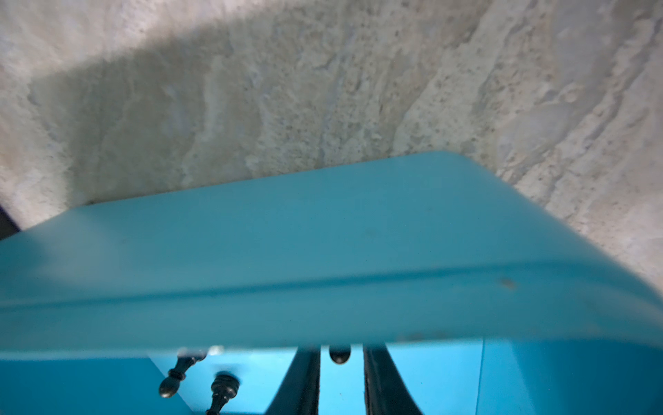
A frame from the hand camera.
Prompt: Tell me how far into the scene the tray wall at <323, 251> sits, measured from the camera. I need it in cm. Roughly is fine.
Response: 4 cm.

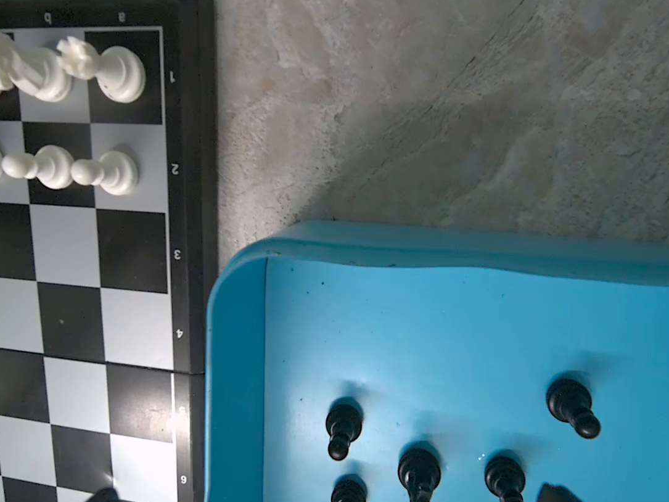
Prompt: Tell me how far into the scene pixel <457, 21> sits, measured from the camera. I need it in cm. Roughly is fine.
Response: 16 cm.

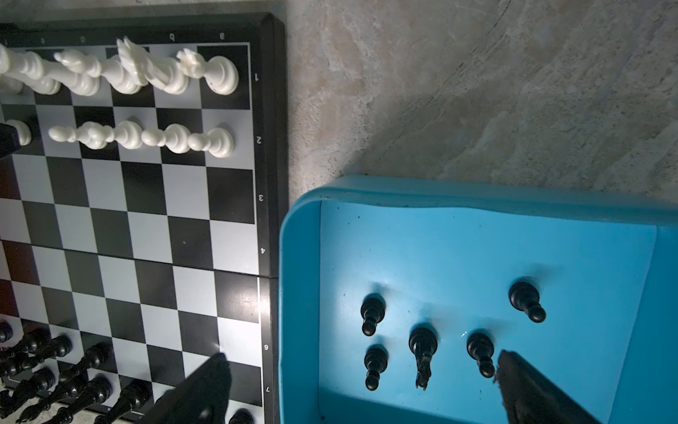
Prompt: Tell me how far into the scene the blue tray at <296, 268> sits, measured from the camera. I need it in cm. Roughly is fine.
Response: 14 cm.

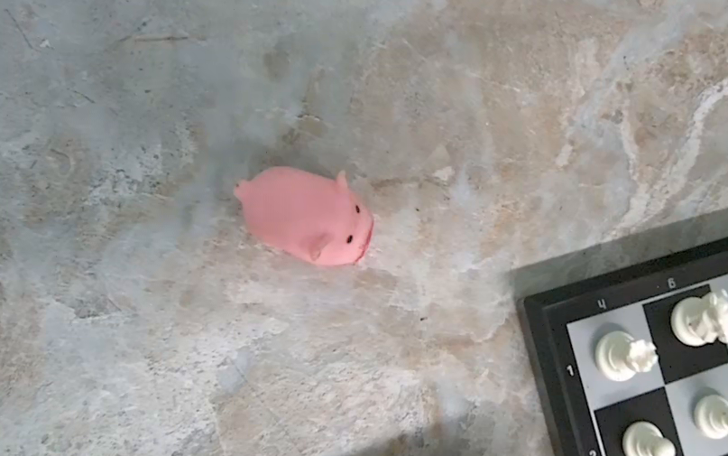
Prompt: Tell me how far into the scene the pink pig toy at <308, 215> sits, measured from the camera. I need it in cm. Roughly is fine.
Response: 23 cm.

